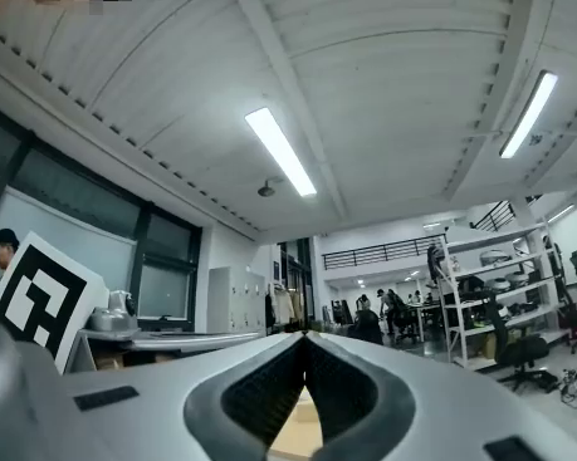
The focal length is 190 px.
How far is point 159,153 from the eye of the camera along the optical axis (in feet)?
6.267

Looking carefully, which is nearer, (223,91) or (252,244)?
(223,91)

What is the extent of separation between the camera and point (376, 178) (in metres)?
2.431

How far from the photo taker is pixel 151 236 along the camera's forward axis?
2.327m

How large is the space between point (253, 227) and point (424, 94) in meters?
3.369

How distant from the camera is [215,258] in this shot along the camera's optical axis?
9.217 feet

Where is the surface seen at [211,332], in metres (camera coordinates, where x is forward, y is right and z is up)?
(2.233, -1.024, -1.313)

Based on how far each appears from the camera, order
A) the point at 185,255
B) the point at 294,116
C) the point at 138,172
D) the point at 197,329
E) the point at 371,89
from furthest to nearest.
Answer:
the point at 185,255 > the point at 197,329 > the point at 138,172 > the point at 294,116 > the point at 371,89

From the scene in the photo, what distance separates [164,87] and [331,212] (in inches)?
112.79

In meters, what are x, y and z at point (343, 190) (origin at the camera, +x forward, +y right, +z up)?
(2.696, 0.806, 0.599)

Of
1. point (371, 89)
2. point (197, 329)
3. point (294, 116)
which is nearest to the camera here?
point (371, 89)

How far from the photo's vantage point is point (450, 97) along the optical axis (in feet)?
3.980

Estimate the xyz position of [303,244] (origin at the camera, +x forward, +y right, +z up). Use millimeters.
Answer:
(5770, 456, -424)

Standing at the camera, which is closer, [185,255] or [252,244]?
[185,255]

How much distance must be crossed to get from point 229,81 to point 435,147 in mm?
2276

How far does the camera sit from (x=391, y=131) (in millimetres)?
1699

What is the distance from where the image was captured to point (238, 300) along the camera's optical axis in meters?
2.438

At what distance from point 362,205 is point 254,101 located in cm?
234.2

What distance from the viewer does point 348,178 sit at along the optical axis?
2.461m

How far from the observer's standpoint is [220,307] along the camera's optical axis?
7.581 feet

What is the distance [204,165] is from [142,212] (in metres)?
1.061

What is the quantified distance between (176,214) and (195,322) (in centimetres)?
155.9
